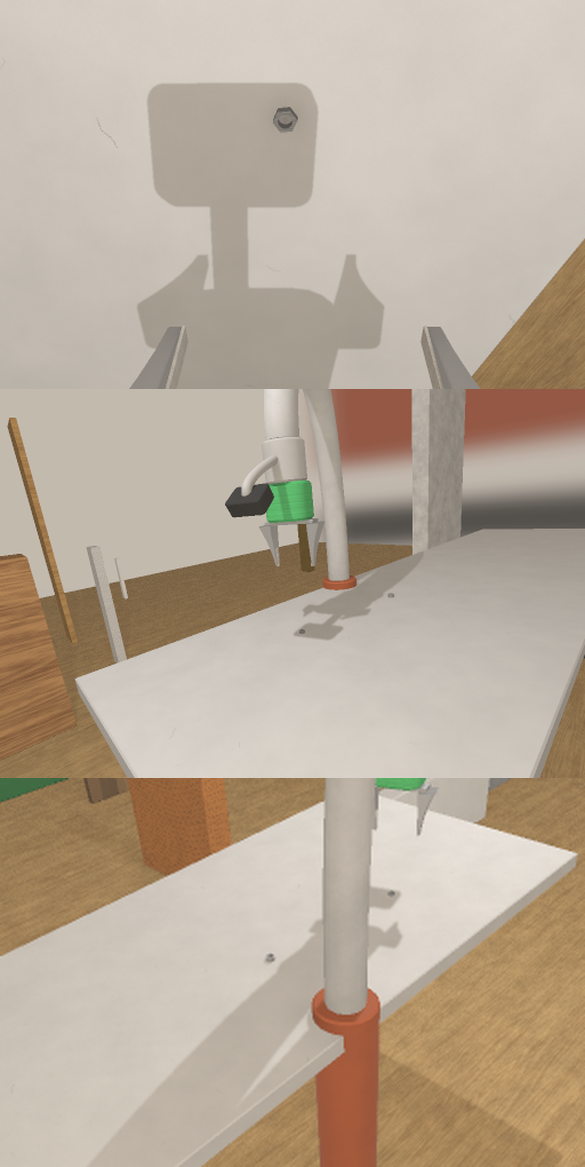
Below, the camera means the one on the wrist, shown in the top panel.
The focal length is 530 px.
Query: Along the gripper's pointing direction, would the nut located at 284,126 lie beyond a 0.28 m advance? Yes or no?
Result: no
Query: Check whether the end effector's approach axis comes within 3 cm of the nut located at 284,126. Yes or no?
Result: yes
